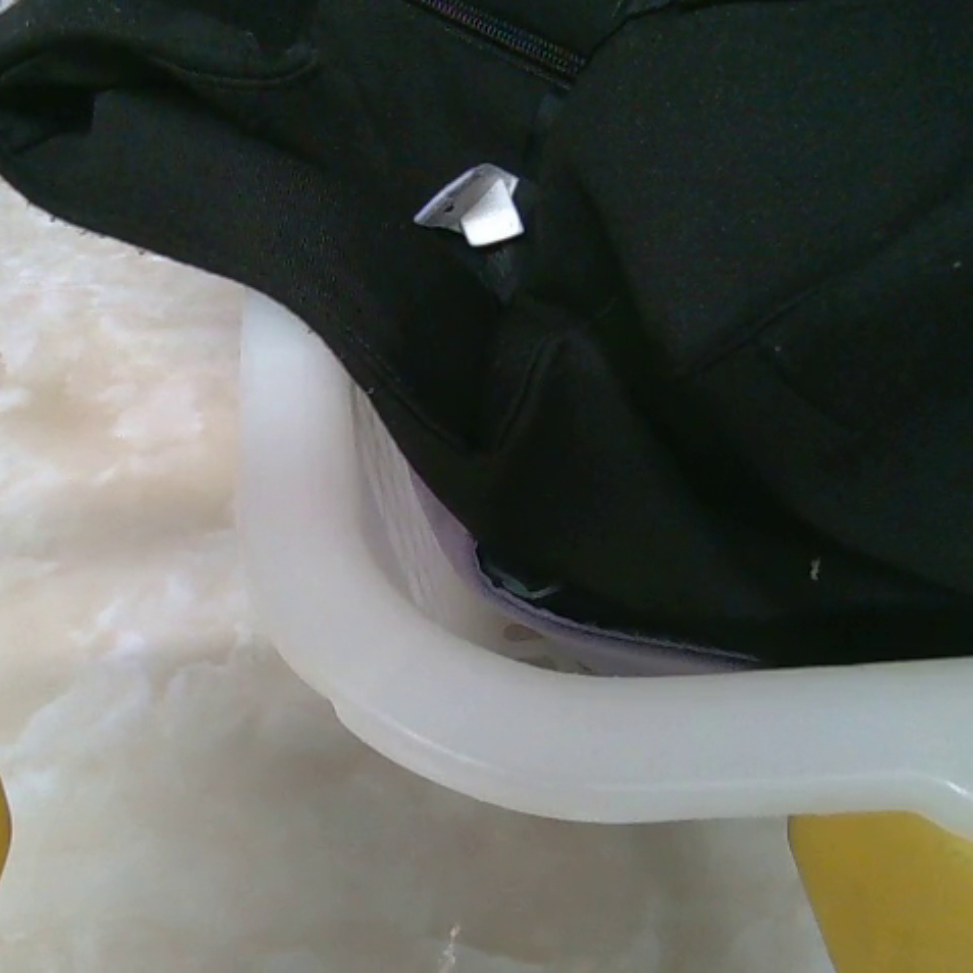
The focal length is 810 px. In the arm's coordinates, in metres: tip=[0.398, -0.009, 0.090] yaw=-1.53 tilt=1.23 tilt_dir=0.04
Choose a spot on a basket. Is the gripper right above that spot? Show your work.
Basket: pixel (561, 741)
Where the gripper would land: (403, 795)
Error right in the image ≈ 0.014 m
Error up in the image ≈ -0.008 m, after correcting for the viewing angle (in raw pixels, the point is above the landing spot)
Image right, in the arm's axes = (cos(yaw), sin(yaw)) = (cos(-1.53), sin(-1.53)) = (0.041, -0.999)
Image up, in the arm's axes = (-sin(yaw), cos(yaw)) = (0.999, 0.041)
Move = error right × image right + error up × image up = 0.014 × (0.041, -0.999) + (-0.008) × (0.999, 0.041) = (-0.007, -0.014) m
New position = tip + move = (0.398, -0.009) + (-0.007, -0.014) = (0.391, -0.023) m
Distance to move = √((-0.007)² + (-0.014)²) = 0.016 m
Lined up (within 0.02 m)? 0.016 < 0.02, so yes
